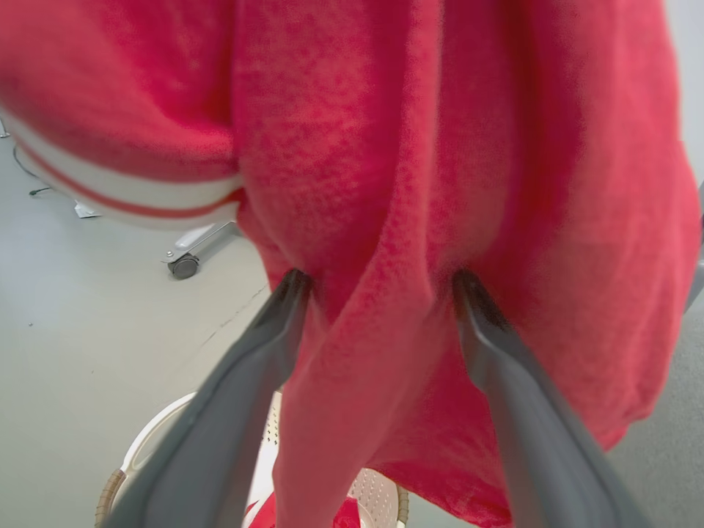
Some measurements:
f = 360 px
<question>The spot at pixel (628,455) — depth?
1: 53.5 cm 2: 33.7 cm</question>
<answer>2</answer>
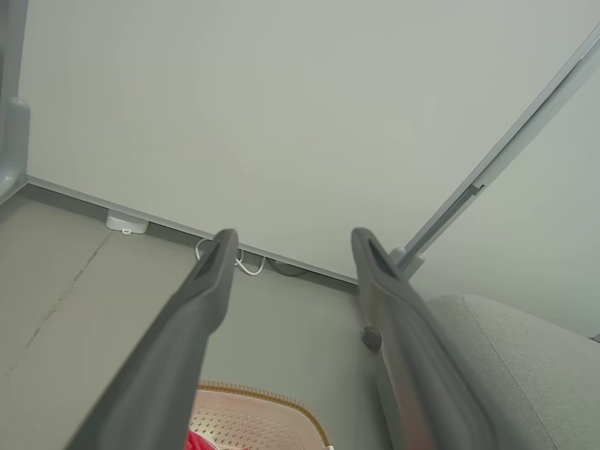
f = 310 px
<question>The spot at pixel (576,299) — depth?
1: 111.8 cm 2: 203.6 cm</question>
<answer>1</answer>
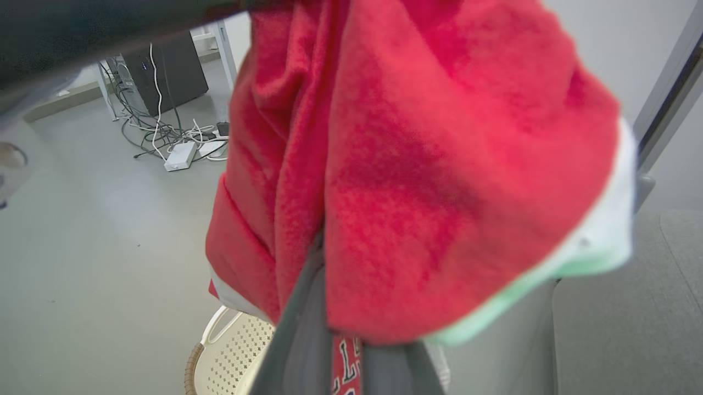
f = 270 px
<question>The basket @ (236,351) — depth?
1: 102.1 cm 2: 46.8 cm 3: 21.4 cm 4: 223.0 cm</question>
<answer>2</answer>
